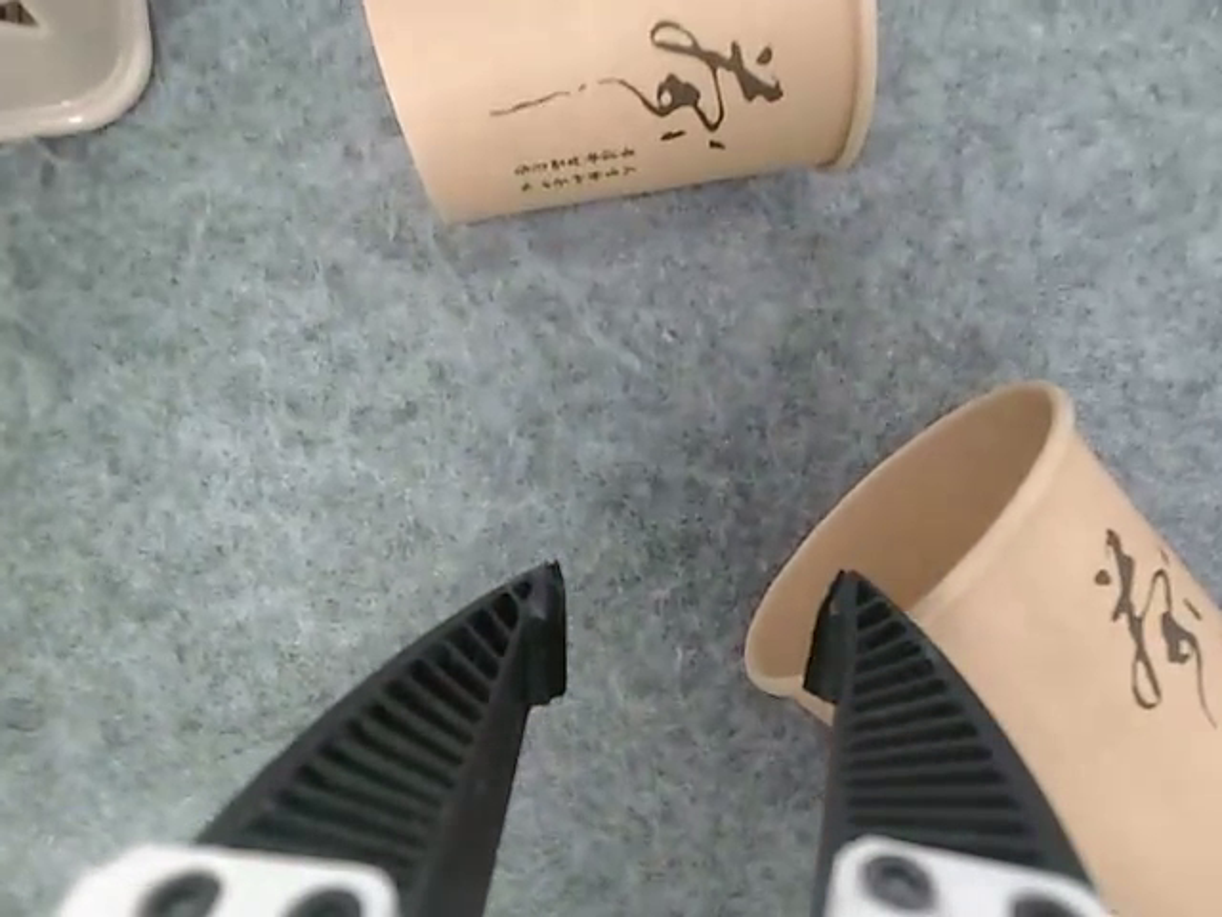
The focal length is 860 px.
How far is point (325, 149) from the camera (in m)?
0.204
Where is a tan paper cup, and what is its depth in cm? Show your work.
Location: (531, 104)
Endpoints: (396, 109), (871, 109)
Apparent span = 871 - 396 = 475 px
Actual span ≈ 8.8 cm
Depth = focal length * actual span / apparent span = 860 * 8.8 / 475 = 15.9 cm
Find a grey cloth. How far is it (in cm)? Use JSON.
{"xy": [302, 411], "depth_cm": 19.4}
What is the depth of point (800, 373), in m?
0.201
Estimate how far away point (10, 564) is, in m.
0.183
